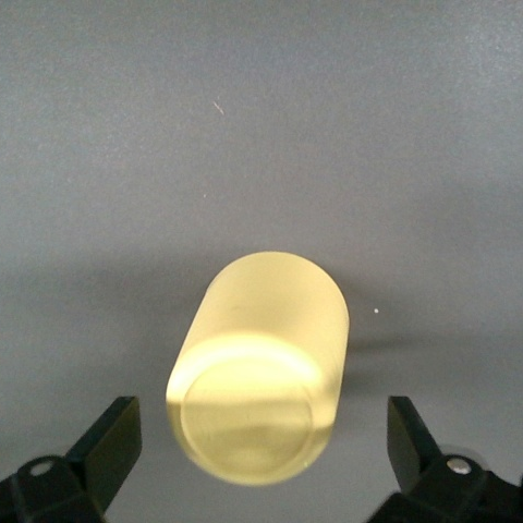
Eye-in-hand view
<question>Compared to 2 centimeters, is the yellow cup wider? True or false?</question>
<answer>true</answer>
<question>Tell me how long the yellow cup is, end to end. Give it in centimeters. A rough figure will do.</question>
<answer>10</answer>
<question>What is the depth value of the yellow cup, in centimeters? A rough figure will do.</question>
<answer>13</answer>
